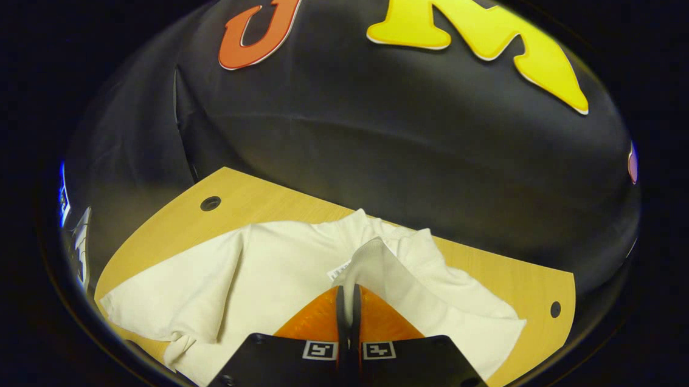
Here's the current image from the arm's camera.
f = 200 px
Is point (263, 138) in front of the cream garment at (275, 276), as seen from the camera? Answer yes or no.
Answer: No
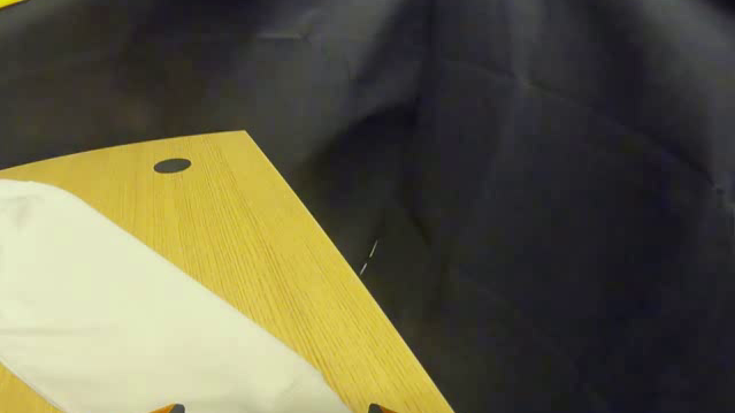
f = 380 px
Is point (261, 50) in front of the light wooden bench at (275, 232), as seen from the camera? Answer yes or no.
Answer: No
